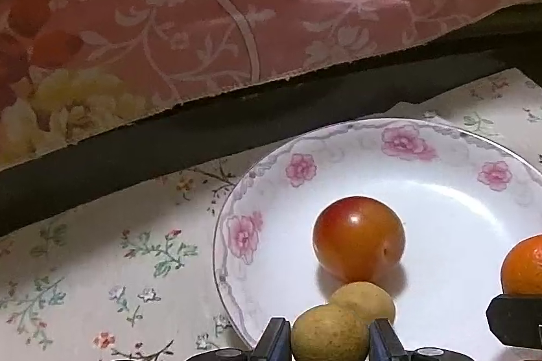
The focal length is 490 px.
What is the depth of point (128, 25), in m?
0.235
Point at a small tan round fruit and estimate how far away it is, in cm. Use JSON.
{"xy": [330, 335], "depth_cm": 13.9}
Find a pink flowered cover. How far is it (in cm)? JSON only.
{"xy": [107, 28], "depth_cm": 23.0}
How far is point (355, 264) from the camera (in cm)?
21.8
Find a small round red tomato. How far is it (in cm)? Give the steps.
Pixel: (359, 235)
Edges: (313, 239), (404, 239)
Size in the image = 404 - 313 = 91 px
Actual size ≈ 4.2 cm
Depth = focal length * actual size / size in the image = 490 * 4.2 / 91 = 22.6 cm
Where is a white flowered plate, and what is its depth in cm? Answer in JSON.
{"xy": [467, 197], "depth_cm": 27.5}
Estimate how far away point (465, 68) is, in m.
0.347
